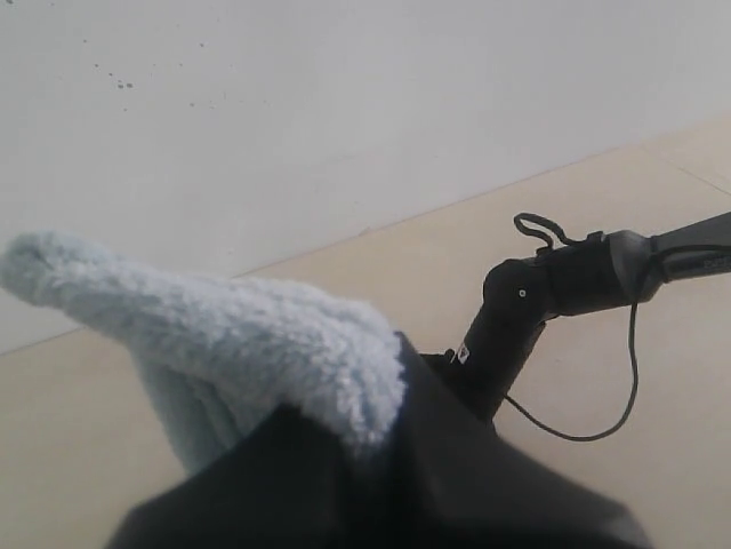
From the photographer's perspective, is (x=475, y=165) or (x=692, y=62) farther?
(x=692, y=62)

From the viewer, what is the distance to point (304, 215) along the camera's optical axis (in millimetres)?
845

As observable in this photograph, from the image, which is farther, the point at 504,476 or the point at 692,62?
the point at 692,62

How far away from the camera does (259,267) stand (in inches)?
33.96

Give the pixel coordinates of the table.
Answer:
[640, 376]

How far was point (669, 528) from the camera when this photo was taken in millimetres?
525

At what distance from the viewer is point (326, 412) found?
8.2 cm

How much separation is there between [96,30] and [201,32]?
108 mm

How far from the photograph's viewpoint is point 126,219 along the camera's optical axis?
0.72 meters

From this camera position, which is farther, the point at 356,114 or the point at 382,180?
the point at 382,180

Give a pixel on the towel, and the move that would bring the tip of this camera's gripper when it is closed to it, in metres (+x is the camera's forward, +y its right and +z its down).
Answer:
(217, 321), offset (-0.014, -0.029, -0.018)

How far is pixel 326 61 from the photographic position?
0.72m

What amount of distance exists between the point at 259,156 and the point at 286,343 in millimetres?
681

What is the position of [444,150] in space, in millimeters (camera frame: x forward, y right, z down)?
(891, 129, -156)

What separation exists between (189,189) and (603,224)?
2.070 feet

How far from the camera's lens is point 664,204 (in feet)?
3.06

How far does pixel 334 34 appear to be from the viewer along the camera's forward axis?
2.311 feet

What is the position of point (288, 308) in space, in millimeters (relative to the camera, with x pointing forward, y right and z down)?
(110, -15, 12)

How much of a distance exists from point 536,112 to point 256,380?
0.92 metres
